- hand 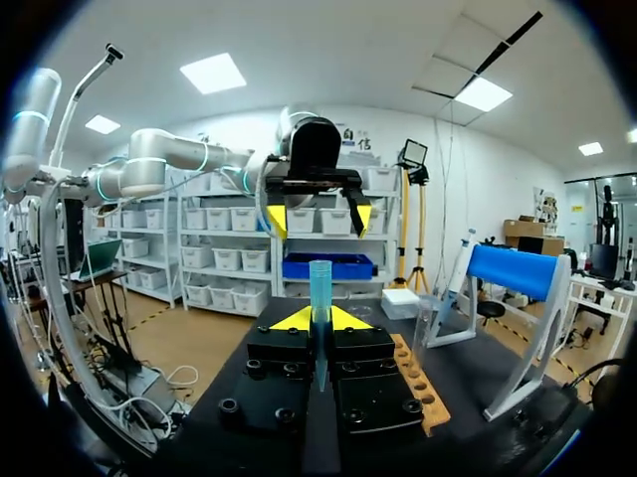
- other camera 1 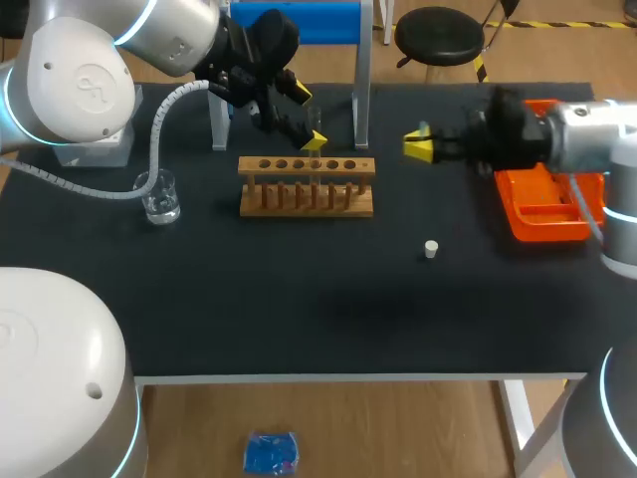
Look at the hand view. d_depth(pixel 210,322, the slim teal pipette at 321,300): 6 feet
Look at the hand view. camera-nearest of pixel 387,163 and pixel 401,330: pixel 401,330
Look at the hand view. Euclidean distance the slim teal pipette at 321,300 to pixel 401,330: 2 feet
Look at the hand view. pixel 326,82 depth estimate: 6 feet
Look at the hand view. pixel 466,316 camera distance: 6 feet
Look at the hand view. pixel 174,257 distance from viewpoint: 7 feet
